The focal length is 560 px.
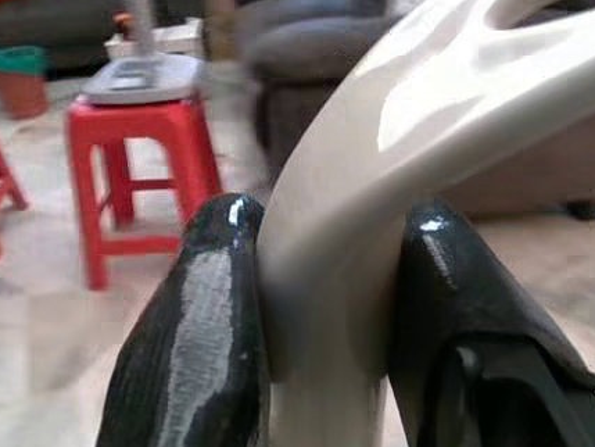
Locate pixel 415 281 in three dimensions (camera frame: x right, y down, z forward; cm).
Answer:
(1.4, 0.7, 7.0)

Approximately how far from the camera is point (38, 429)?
3.029 ft

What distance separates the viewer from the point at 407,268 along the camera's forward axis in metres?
0.07

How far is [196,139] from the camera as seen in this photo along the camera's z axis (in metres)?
1.15

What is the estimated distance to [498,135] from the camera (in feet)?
0.30

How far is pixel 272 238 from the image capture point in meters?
0.07

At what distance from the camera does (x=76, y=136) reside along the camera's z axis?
107.8 cm

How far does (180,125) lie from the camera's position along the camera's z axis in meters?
1.07

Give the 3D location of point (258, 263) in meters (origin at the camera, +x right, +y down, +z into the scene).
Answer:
(-0.005, 0.005, 0.073)

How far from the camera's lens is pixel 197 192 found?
113.5cm

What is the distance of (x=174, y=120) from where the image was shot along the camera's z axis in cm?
107.0

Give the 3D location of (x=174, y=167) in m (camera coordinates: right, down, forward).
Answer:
(-0.246, -0.112, 1.106)
